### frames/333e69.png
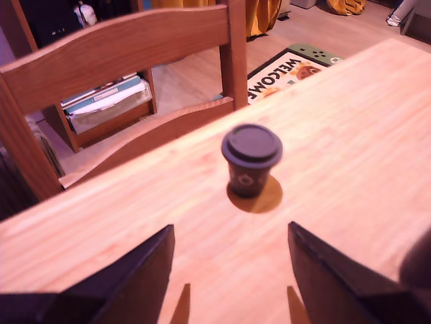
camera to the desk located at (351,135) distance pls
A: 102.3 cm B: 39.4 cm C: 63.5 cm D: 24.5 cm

D

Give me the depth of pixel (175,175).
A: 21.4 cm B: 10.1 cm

A

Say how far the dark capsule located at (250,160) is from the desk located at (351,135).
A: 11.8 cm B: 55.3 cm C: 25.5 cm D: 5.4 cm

A

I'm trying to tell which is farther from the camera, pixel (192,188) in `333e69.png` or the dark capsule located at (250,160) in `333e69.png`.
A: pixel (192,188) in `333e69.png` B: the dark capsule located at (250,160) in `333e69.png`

A

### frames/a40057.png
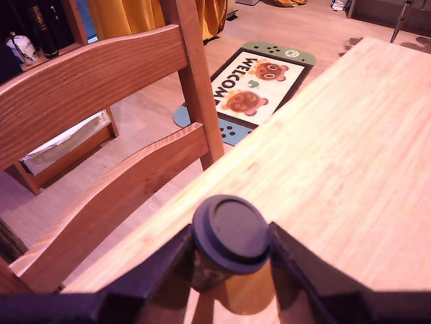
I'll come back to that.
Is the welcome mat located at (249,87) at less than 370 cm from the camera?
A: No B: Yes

B

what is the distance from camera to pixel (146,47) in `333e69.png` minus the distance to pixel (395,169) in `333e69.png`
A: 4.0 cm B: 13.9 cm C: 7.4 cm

B

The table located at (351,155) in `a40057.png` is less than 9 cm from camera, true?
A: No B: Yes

A

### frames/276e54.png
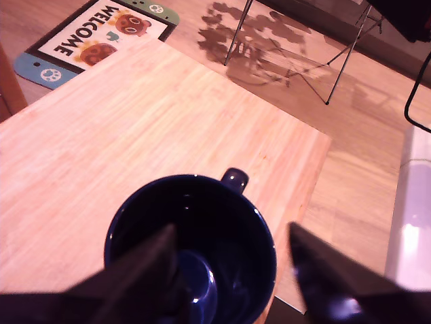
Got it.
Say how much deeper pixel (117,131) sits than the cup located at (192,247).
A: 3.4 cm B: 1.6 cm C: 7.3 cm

C

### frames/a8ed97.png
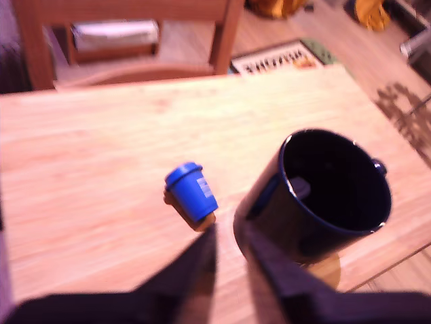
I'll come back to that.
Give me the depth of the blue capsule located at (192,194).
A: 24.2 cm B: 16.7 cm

A

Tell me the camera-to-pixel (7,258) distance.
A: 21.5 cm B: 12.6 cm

A

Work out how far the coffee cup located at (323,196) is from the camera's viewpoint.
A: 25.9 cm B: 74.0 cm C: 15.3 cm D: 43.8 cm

A

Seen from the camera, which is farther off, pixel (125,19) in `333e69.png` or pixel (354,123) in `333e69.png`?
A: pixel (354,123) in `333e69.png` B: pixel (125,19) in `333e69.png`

B

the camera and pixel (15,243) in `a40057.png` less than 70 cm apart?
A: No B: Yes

B

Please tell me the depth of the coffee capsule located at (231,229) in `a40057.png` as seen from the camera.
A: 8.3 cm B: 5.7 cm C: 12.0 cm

C

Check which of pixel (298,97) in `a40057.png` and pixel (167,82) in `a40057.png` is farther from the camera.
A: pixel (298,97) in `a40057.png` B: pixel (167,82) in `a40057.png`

B

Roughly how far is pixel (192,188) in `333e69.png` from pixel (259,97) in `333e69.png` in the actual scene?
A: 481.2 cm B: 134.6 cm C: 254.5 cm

B

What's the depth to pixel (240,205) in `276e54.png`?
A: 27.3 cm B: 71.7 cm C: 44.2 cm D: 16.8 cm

D

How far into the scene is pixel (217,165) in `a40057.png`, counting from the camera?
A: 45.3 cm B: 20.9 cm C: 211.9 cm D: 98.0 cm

B

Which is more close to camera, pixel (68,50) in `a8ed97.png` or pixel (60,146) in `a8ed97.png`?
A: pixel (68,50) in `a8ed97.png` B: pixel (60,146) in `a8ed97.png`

B

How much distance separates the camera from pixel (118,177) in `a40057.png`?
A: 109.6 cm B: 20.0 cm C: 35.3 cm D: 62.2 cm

C

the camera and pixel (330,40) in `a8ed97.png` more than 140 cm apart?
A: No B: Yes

B

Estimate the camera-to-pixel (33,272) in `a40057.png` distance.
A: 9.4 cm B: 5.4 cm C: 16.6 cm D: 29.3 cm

D

